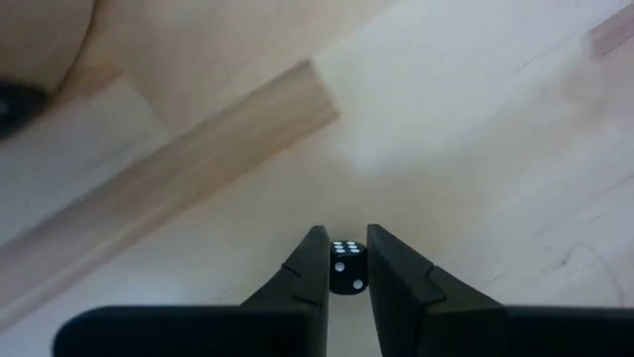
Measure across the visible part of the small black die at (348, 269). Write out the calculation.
Actual size: about 1.7 cm
Opposite edges: (348, 241), (348, 294)
Size in pixels = 294 - 241 = 53 px
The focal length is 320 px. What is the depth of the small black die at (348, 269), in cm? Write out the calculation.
Distance = focal length * actual size / size in pixels = 320 * 1.7 / 53 = 10.3 cm
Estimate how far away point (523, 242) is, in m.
0.129
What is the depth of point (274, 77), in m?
0.107
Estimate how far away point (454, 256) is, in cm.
12.6
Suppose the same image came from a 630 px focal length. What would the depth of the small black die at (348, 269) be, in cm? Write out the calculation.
Distance = focal length * actual size / size in pixels = 630 * 1.7 / 53 = 20.2 cm
